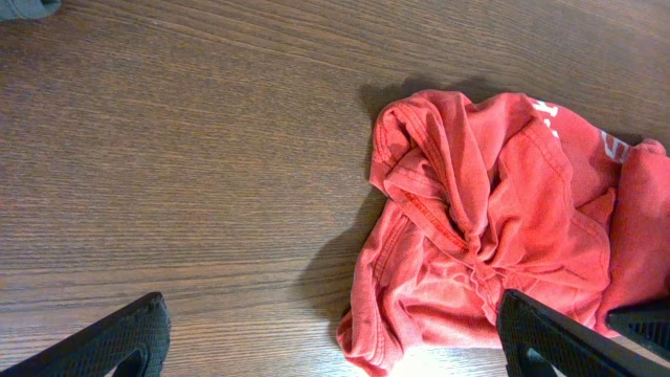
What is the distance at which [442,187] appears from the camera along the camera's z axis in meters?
0.243

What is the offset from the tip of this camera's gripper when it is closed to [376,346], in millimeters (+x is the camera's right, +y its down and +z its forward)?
(27, 65, 119)

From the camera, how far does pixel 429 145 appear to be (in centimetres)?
24.2

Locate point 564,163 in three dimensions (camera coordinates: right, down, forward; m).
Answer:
(0.187, -0.021, 0.275)

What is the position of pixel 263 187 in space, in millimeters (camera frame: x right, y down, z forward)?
(-47, -1, 223)

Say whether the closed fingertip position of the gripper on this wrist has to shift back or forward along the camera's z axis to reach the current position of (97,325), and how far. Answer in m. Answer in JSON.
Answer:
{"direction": "back", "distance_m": 0.022}

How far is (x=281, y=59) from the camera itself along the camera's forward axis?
227mm

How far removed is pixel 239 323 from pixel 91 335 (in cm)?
16.1

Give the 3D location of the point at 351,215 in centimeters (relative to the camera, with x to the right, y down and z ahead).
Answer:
(1.1, 1.9, 24.6)

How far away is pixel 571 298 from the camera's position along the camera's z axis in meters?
0.307

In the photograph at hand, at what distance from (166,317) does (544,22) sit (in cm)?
38.2

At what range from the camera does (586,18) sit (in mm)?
338

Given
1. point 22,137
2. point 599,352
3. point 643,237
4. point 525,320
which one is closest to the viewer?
point 599,352

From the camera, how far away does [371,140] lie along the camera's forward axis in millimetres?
252

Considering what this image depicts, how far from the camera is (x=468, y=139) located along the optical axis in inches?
9.38

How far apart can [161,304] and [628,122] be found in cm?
46.4

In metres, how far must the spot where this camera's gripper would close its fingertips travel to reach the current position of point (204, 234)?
0.141

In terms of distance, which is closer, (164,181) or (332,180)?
(164,181)

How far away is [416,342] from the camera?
0.230 meters

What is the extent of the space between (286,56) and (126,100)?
101 millimetres

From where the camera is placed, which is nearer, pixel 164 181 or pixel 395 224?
pixel 164 181

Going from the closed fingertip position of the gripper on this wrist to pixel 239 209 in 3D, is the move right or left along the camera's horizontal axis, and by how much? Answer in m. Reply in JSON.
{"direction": "left", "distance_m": 0.061}

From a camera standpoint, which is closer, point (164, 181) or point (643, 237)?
point (164, 181)

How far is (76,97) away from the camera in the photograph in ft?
0.611

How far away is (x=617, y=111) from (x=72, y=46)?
47.3 cm

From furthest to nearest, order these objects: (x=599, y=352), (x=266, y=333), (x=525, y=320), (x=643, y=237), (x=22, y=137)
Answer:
1. (x=643, y=237)
2. (x=266, y=333)
3. (x=22, y=137)
4. (x=525, y=320)
5. (x=599, y=352)

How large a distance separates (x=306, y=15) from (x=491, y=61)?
0.167 metres
